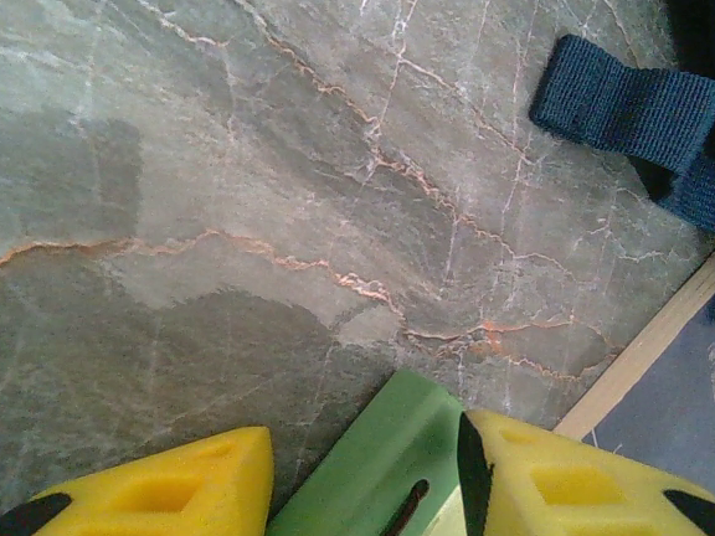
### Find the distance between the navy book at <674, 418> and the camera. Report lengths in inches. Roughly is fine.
About 7 in.

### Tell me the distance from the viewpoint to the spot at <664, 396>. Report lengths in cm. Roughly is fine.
About 16 cm.

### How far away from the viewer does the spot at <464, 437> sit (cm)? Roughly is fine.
The spot at <464, 437> sits about 9 cm away.

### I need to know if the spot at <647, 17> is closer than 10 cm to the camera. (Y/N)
N

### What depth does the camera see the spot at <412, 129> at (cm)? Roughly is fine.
Somewhere near 10 cm.

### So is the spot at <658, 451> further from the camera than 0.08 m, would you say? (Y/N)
Y

